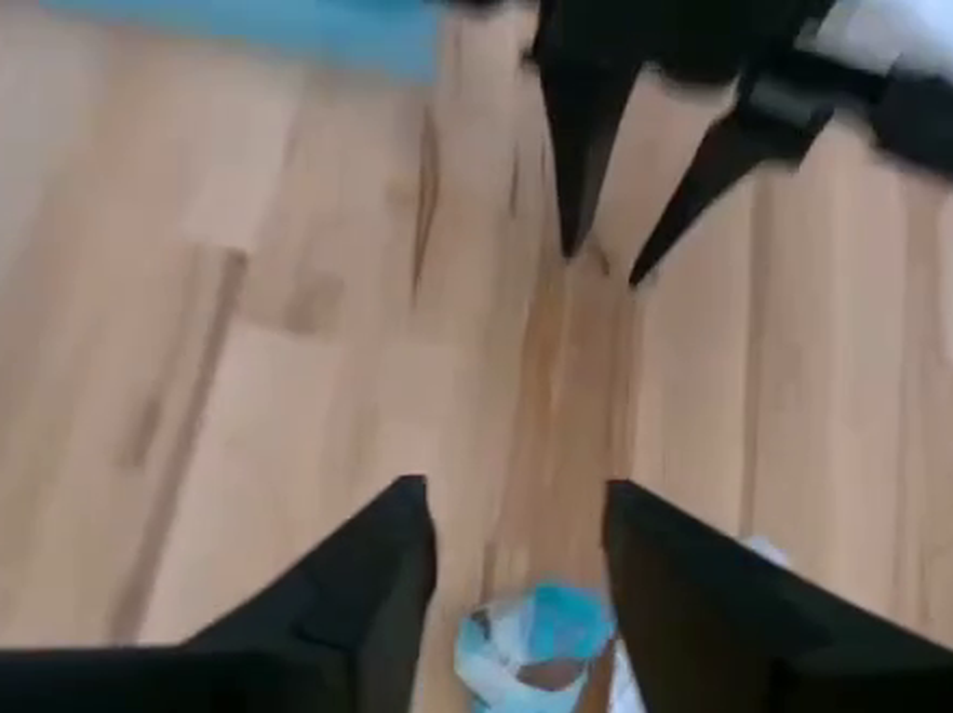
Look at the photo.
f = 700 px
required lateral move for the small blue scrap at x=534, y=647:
Right.
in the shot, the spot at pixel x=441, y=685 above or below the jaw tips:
Below.
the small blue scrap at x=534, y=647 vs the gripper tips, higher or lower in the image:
Lower.
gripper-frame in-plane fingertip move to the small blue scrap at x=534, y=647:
Right: 15 mm, down: 103 mm.
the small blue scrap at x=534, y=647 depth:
233 mm.
